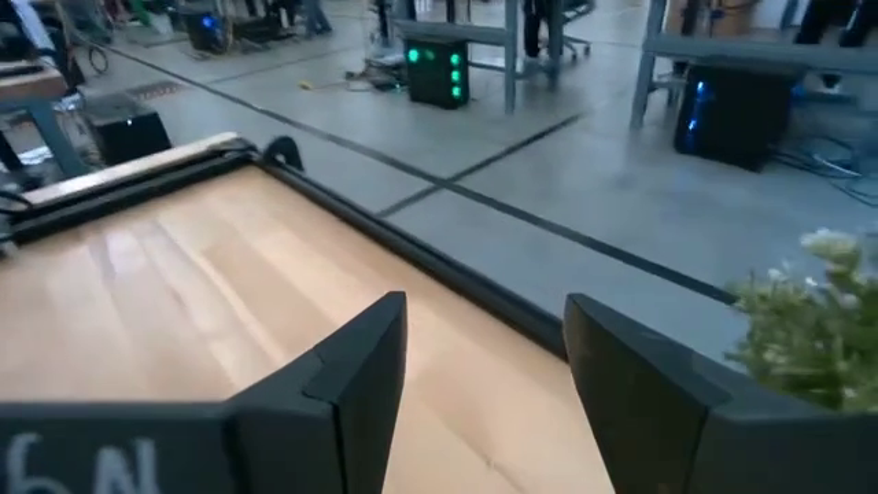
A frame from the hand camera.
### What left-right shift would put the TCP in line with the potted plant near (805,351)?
It comes to 10.5 centimetres right.

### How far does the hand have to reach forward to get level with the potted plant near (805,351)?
Close to 2.1 centimetres.

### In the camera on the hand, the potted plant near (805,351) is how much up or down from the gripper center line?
Go 2.4 centimetres down.

